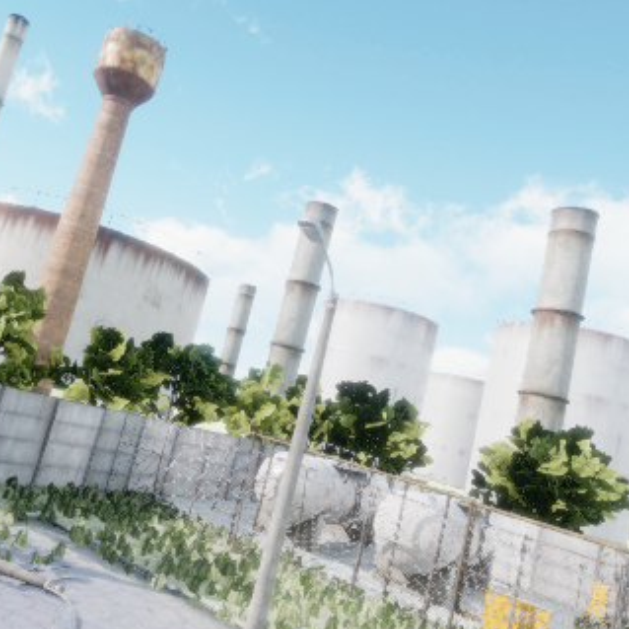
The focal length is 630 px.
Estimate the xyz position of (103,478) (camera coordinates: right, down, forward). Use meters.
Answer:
(-9.87, 7.57, 28.32)

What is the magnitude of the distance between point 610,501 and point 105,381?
33.1 m

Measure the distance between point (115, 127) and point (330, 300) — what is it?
58628mm

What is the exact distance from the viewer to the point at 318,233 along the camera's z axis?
52.0ft

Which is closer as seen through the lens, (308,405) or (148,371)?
(308,405)

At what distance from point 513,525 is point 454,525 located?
1442 cm

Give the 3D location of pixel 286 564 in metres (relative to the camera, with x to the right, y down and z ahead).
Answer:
(-1.24, 9.16, 23.95)

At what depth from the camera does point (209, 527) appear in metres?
27.0

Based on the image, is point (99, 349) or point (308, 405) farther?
point (99, 349)

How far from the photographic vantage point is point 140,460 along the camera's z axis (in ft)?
100

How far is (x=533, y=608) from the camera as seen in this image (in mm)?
21254

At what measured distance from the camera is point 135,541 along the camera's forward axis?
21.7 metres

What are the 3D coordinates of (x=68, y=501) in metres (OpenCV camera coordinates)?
(-9.52, 7.18, 23.25)

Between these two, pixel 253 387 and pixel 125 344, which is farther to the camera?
pixel 253 387

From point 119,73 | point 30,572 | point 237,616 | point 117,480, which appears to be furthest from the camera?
point 119,73

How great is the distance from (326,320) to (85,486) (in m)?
16.4

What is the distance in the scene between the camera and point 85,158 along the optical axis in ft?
217

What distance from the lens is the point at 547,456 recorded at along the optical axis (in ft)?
143

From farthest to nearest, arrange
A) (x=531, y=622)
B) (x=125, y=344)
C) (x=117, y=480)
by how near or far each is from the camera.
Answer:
(x=125, y=344), (x=117, y=480), (x=531, y=622)

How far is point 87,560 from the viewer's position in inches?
701

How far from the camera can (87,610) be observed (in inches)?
561

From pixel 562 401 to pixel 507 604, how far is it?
68470 mm

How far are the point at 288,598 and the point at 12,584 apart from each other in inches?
355
